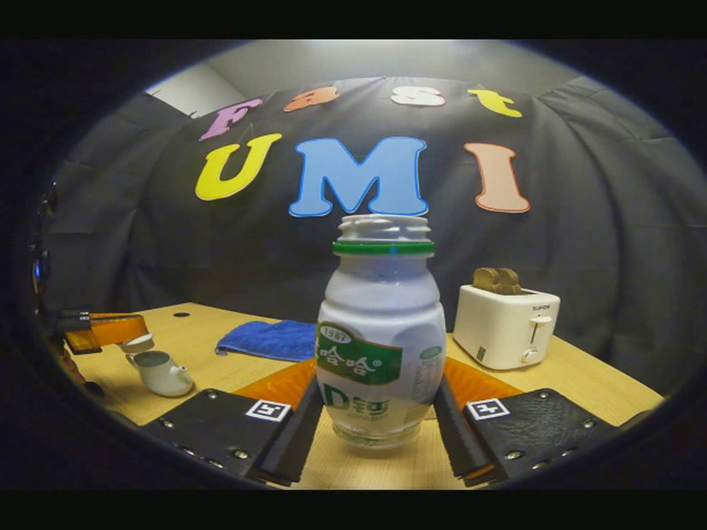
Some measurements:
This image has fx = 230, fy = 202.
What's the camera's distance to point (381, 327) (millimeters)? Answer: 75 millimeters
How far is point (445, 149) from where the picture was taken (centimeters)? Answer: 47.7 centimeters
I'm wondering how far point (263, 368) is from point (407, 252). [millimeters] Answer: 358 millimeters
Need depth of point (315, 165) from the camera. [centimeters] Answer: 53.7 centimeters
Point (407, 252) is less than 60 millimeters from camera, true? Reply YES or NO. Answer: NO
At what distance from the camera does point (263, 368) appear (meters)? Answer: 0.317 meters
